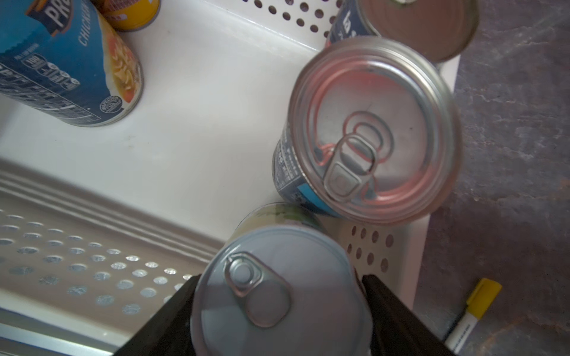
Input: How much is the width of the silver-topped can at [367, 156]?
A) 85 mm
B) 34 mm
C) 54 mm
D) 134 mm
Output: A) 85 mm
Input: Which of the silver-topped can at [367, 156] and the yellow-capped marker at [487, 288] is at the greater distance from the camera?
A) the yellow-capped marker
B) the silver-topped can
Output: A) the yellow-capped marker
